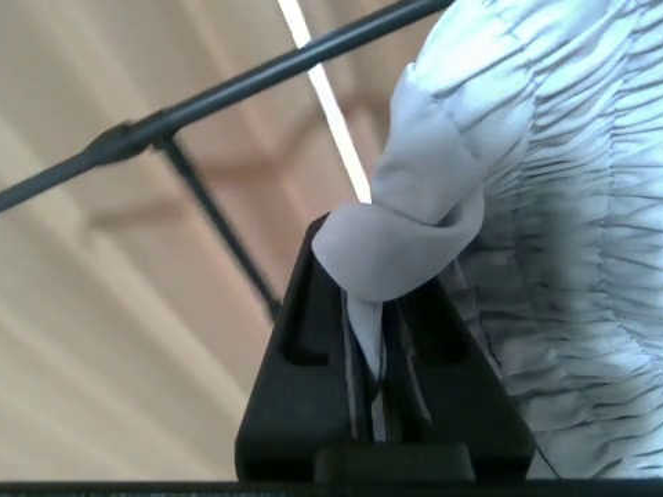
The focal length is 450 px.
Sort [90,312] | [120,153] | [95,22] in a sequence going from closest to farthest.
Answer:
[120,153] < [95,22] < [90,312]

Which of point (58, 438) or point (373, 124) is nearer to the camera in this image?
point (373, 124)

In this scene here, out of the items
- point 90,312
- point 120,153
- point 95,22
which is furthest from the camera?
point 90,312

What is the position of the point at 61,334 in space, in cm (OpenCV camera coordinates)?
(-51.9, 16.6, 84.0)

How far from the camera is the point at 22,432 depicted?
96.8 centimetres

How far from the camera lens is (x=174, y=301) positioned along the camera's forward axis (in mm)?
858

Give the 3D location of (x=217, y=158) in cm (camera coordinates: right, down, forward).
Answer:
(-18.2, -14.3, 70.6)

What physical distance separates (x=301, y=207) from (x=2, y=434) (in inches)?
33.42

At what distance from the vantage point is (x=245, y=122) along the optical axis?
0.67 meters

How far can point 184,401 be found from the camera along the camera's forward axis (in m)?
1.03

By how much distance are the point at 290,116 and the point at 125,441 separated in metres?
0.88

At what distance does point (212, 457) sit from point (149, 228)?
2.331 ft

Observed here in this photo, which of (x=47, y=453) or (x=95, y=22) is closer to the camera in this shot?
(x=95, y=22)

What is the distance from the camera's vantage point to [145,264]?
802 millimetres

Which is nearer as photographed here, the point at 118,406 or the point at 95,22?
the point at 95,22

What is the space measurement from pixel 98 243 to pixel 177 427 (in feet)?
1.78

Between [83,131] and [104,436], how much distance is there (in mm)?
737

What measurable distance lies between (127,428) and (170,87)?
0.81m

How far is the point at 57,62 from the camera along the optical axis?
2.022 feet

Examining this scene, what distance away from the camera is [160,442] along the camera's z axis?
1087 millimetres

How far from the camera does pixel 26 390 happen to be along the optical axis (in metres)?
0.89

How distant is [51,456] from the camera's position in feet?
3.40

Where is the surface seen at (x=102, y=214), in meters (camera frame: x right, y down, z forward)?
(-0.383, -0.056, 0.737)
